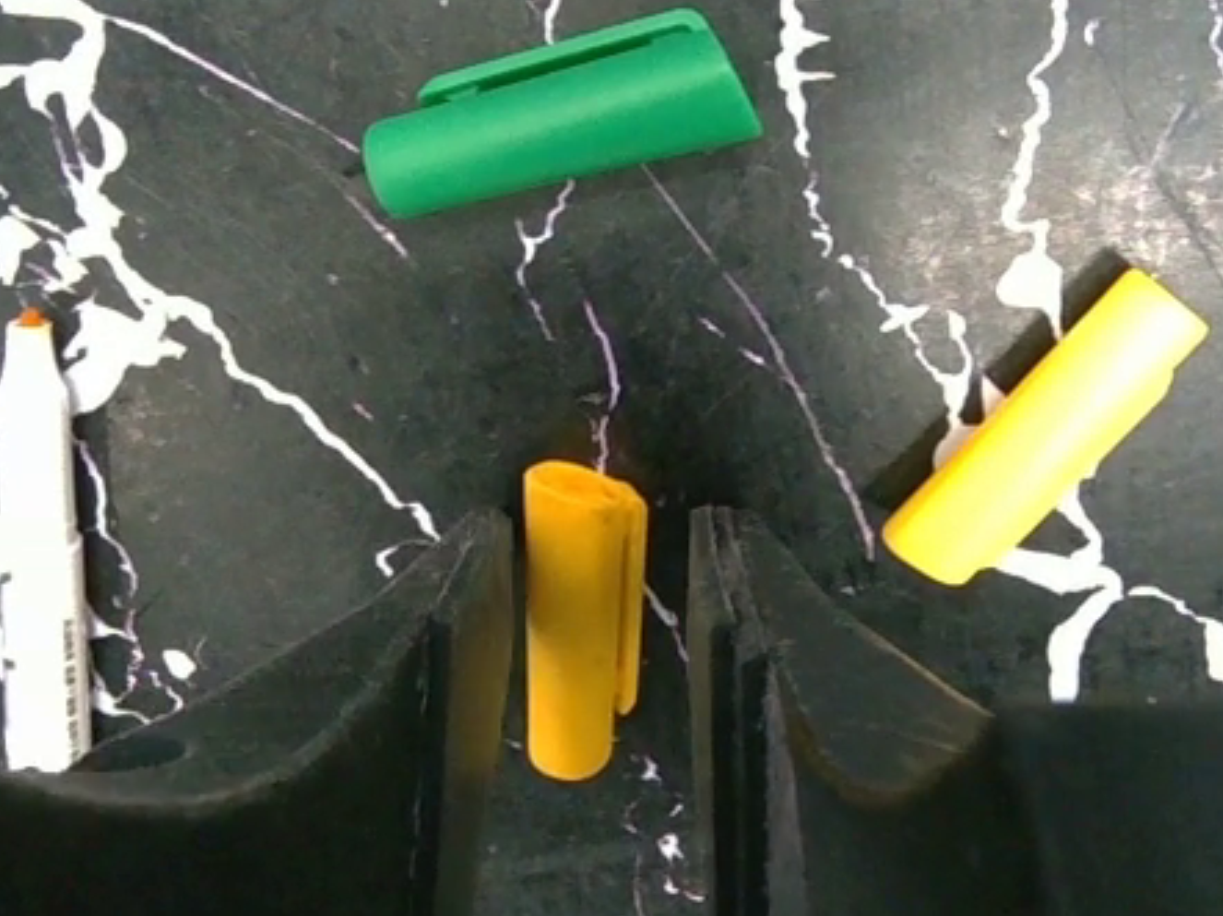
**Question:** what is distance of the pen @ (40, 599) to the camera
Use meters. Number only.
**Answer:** 0.153

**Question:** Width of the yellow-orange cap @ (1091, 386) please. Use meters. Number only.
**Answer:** 0.013

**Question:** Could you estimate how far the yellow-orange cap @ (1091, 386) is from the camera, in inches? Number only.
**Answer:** 5.3

